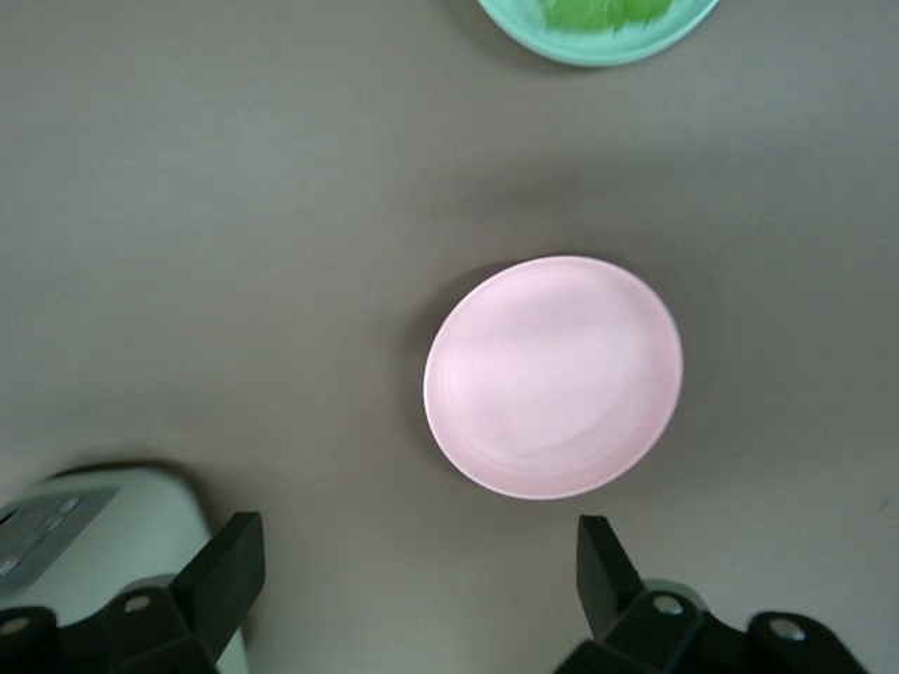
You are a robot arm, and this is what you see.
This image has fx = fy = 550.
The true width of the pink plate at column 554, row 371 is 7.9 in.
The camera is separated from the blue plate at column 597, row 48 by 14.0 in.
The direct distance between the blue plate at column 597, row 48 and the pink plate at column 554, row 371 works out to 9.1 in.
